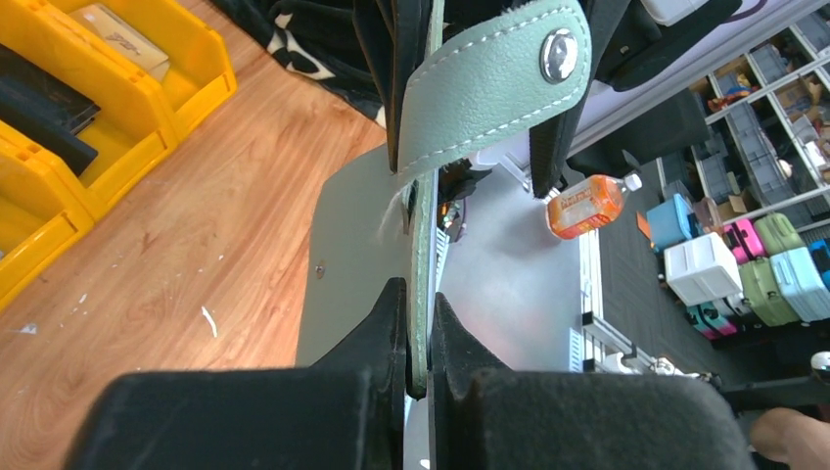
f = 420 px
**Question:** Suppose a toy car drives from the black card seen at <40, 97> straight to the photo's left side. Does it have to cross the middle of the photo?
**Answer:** No

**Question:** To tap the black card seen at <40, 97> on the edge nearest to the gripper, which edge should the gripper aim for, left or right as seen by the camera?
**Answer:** Right

